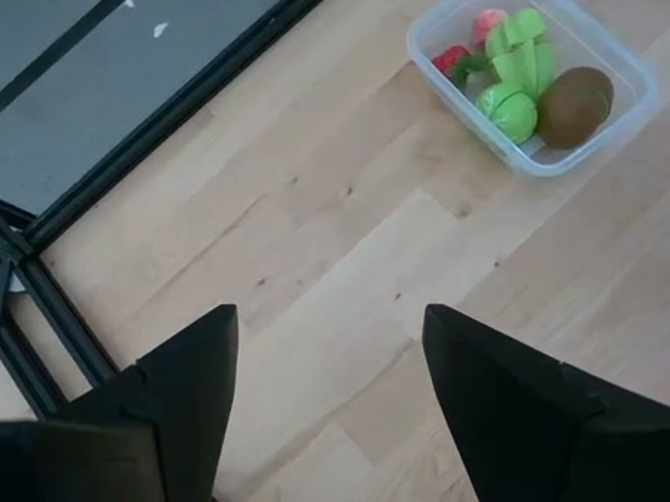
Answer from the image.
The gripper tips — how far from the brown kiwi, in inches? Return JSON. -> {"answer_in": 13.5}
